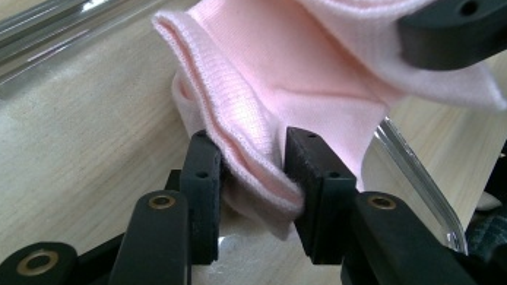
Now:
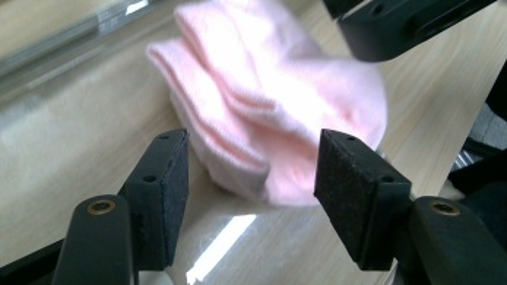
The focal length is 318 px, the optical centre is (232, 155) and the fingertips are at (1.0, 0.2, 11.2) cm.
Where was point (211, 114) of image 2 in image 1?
[231, 119]
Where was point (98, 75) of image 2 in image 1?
[77, 67]
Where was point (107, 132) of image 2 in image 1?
[89, 140]
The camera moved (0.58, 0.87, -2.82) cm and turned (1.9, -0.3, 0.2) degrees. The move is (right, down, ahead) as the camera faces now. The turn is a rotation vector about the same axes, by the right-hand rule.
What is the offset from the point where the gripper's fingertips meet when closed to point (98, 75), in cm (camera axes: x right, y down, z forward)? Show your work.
Match in image 1: (77, 67)
Lens distortion: small
Corrected for the turn = (77, 67) rotated by (-1.9, 0.3, -0.2) degrees = (80, 79)
Parallax in x = 80 - 98 = -18 px
Pixels from centre = 80 - 232 = -152 px
Depth = (focal length × move right - pixels from centre × move ahead) / parallax = (318 × 0.58 - (-152) × (-2.82)) / (-18) = (184.44 - 428.64) / (-18) = -244.2 / (-18) = 13.6 cm
Right of the camera = (x - centre x) × depth / focal length = (98 - 232) × 13.6 / 318 = -5.7 cm
Down from the camera = (y - centre y) × depth / focal length = (75 - 155) × 13.6 / 318 = -3.4 cm
Offset = (right, down, depth) - fingertips = (-5.7, -3.4, 13.6) - (1.0, 0.2, 11.2) = (-6.7, -3.6, 2.4) cm
Between the fingers? no
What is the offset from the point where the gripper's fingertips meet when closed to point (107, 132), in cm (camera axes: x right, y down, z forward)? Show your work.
Match in image 1: (89, 140)
Lens distortion: small
Corrected for the turn = (89, 140) rotated by (-1.9, 0.3, -0.2) degrees = (91, 151)
Parallax in y = 151 - 132 = 19 px
Pixels from centre = 151 - 155 = -4 px
Depth = (focal length × move down - pixels from centre × move ahead) / parallax = (318 × 0.87 - (-4) × (-2.82)) / 19 = (276.66 - 11.28) / 19 = 265.38 / 19 = 14.0 cm
Right of the camera = (x - centre x) × depth / focal length = (107 - 232) × 14.0 / 318 = -5.5 cm
Down from the camera = (y - centre y) × depth / focal length = (132 - 155) × 14.0 / 318 = -1.0 cm
Offset = (right, down, depth) - fingertips = (-5.5, -1.0, 14.0) - (1.0, 0.2, 11.2) = (-6.5, -1.2, 2.8) cm
Between the fingers? no
